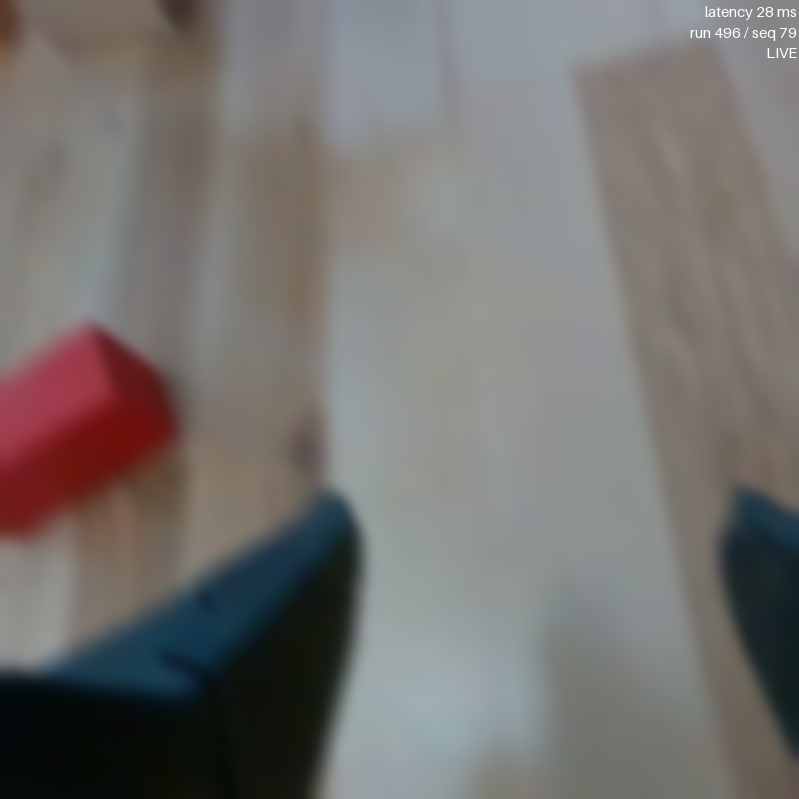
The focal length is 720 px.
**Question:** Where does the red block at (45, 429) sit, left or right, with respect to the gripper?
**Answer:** left

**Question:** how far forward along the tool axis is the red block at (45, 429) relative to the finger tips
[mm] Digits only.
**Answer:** 85

